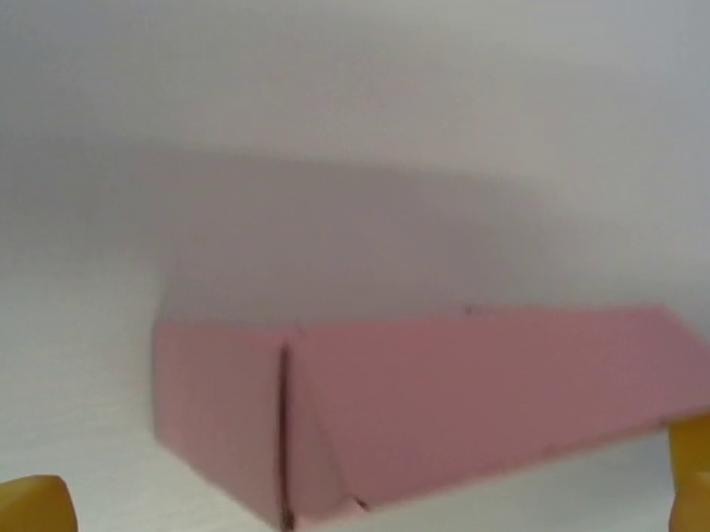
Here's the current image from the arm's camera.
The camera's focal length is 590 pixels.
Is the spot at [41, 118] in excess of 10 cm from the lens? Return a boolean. true
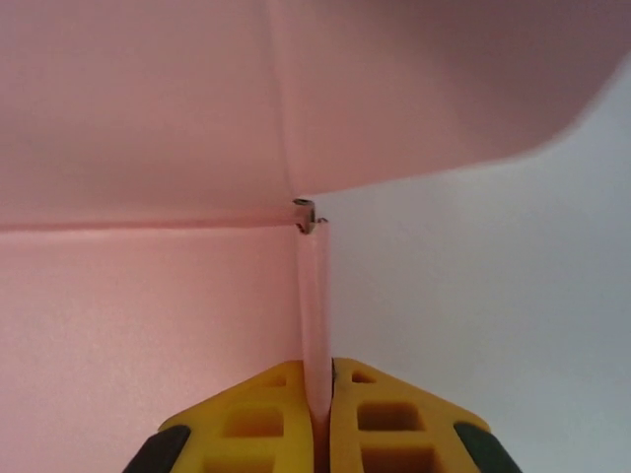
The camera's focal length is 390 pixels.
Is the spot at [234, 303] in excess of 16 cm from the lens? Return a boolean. false
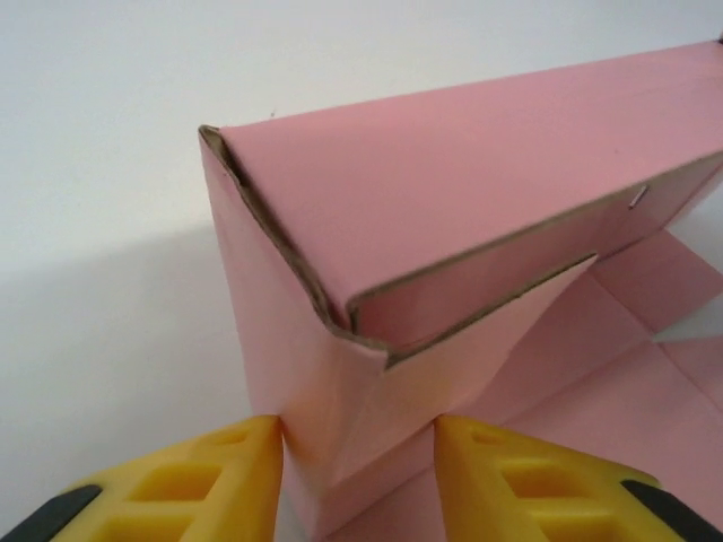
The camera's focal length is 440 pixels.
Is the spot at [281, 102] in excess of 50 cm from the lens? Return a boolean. false
